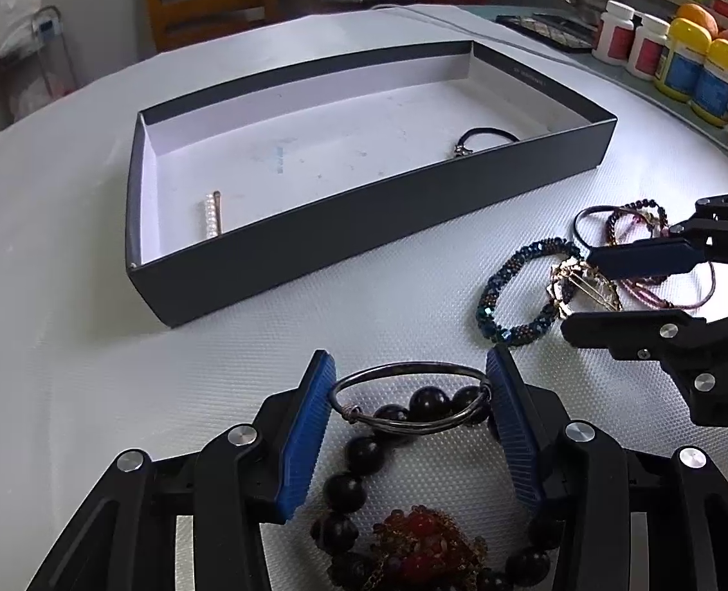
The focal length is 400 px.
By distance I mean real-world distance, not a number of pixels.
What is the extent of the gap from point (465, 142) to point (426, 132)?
1.13 inches

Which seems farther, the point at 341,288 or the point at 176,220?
the point at 176,220

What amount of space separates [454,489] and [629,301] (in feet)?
0.421

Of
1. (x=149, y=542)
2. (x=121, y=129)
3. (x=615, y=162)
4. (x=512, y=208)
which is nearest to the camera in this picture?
(x=149, y=542)

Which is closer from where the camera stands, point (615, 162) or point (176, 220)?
point (176, 220)

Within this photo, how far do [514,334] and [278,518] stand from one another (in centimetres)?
12.3

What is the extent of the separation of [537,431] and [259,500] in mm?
60

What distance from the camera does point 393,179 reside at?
0.164m

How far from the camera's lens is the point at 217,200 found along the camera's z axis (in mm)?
218

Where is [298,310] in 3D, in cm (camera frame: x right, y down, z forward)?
(-2.9, 0.7, 17.5)

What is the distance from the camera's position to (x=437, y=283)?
0.181 m

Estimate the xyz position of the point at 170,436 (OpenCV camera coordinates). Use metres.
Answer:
(-0.079, 0.058, 0.140)

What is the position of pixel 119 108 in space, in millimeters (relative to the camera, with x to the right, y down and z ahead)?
(-277, -194, 340)

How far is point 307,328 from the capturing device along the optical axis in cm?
17.0

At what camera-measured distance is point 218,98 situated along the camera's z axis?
25.2cm

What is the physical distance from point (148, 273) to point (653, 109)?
1.606 ft

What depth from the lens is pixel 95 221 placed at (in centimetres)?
22.2

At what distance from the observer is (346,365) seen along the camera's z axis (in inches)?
6.25

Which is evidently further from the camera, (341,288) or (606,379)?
(341,288)

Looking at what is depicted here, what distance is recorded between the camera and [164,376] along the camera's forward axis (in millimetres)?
156

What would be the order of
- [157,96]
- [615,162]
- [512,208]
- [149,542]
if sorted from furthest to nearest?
[157,96]
[615,162]
[512,208]
[149,542]

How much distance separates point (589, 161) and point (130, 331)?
0.968 ft

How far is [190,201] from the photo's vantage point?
0.736ft
